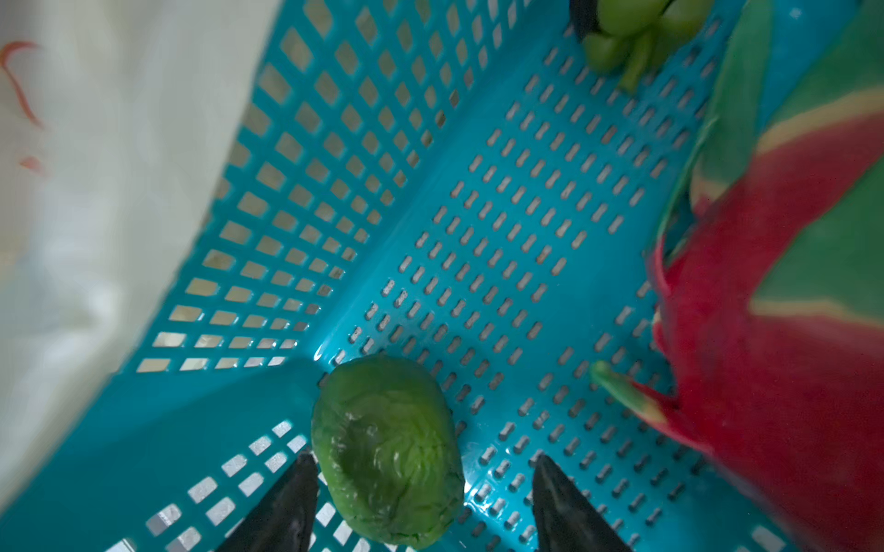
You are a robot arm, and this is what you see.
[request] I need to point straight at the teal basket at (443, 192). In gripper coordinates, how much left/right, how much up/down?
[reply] Right 0.5 cm, up 5.6 cm.
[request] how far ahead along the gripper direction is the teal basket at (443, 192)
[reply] Approximately 10.3 cm.
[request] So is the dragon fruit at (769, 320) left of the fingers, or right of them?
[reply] Right.
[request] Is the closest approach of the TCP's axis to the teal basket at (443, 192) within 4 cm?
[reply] No.
